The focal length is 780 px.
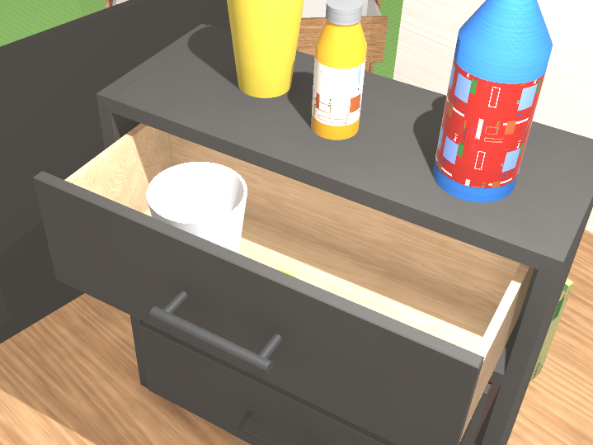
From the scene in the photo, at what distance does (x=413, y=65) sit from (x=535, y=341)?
3.132 ft

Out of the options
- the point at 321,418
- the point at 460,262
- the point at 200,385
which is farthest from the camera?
the point at 200,385

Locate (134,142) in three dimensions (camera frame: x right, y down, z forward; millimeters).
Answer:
(-163, -80, 779)

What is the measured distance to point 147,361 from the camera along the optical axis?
0.974 m

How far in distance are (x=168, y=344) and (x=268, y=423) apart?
15.0 centimetres

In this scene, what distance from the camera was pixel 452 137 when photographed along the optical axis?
62.1 centimetres

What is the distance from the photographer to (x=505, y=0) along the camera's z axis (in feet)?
1.816

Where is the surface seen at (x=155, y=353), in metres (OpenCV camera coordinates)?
(-0.174, 0.161, 0.953)

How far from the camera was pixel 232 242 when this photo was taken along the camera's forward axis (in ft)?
2.280

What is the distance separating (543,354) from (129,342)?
56.9 cm

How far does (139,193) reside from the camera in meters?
0.819

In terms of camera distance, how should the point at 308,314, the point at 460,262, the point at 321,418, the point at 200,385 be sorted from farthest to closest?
the point at 200,385 > the point at 321,418 > the point at 460,262 > the point at 308,314

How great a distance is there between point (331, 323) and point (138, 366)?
1.656 feet

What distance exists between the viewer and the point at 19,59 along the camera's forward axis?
3.953ft

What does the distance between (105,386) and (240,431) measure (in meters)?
0.242

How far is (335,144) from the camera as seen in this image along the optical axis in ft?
2.298

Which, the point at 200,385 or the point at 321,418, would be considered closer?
the point at 321,418

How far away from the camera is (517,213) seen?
634 millimetres

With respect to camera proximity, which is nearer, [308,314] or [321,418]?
[308,314]

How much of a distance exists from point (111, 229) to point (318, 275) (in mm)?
218

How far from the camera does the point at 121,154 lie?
76.6cm

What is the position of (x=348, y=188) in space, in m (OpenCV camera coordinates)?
(0.044, -0.029, 0.658)
